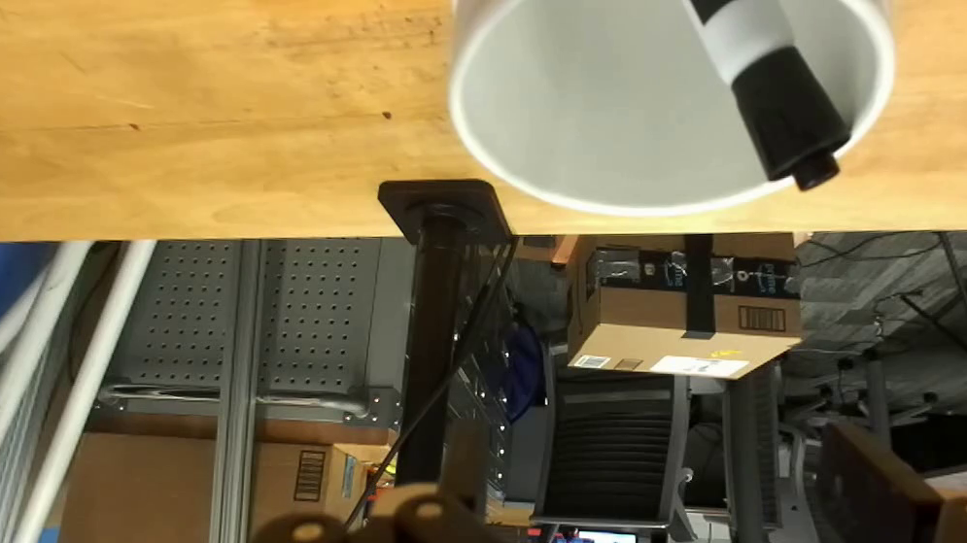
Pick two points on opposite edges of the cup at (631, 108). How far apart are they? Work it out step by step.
Real span ≈ 9.7 cm
Edges: (449, 108), (882, 108)
Apparent span = 882 − 449 = 433 px
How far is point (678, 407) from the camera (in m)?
2.143
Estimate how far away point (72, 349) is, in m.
1.221
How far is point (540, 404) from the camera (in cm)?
291.0
